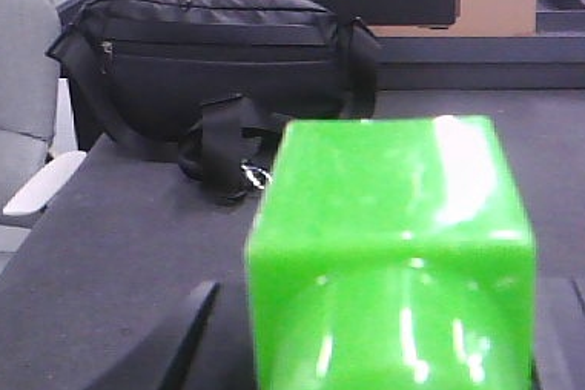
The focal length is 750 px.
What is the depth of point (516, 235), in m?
0.086
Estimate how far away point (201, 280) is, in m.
0.611
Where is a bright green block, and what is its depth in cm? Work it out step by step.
Location: (390, 251)
Edges: (251, 319), (531, 315)
Size in the image = sqrt((531 - 251)^2 + (319 - 315)^2) = 280 px
True size: about 3.2 cm
Distance = focal length * true size / size in the image = 750 * 3.2 / 280 = 8.6 cm
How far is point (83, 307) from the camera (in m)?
0.580
